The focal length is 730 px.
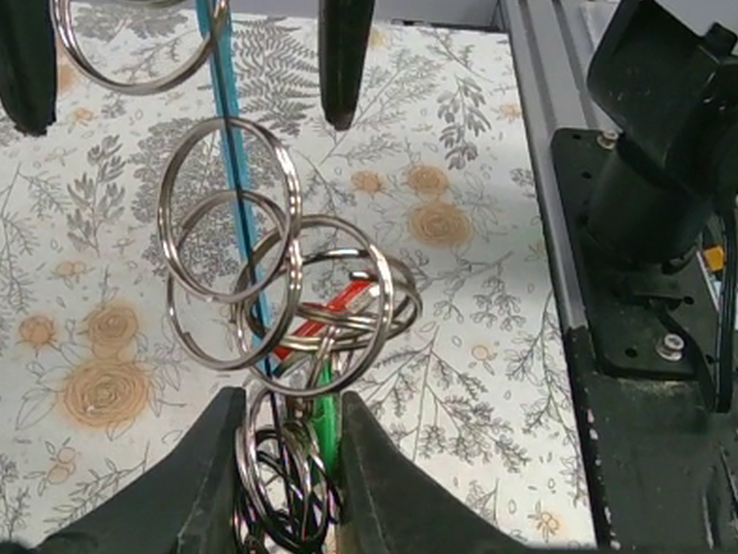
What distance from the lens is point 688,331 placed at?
402 mm

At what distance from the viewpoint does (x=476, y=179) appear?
489 millimetres

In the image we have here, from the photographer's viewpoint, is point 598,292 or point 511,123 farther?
point 511,123

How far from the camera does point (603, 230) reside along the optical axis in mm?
427

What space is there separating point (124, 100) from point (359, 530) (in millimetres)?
492

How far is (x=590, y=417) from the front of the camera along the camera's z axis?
0.37m

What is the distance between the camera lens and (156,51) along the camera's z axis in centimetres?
55.7

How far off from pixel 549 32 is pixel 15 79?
1.886 ft

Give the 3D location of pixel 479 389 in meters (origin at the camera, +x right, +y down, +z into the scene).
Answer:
(0.056, 0.058, 0.376)

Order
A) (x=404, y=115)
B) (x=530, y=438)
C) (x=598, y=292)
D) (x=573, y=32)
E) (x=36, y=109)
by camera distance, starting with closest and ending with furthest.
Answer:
(x=36, y=109), (x=530, y=438), (x=598, y=292), (x=404, y=115), (x=573, y=32)

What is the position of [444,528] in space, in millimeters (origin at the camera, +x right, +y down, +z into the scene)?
(8, 28, 81)

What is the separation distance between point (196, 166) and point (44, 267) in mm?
121

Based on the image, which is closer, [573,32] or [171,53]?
[171,53]

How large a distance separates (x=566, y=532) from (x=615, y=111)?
204 mm

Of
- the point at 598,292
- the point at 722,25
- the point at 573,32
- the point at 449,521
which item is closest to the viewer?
the point at 449,521

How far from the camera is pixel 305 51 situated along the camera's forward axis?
575 mm

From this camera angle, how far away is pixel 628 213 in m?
0.41

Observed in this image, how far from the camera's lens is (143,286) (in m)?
0.40

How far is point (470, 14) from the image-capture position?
69.1cm

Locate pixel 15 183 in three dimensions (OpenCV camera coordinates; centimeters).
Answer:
(-22.3, -5.9, 44.6)

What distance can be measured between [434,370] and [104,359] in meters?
0.17

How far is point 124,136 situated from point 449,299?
247 mm

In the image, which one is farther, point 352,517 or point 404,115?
point 404,115
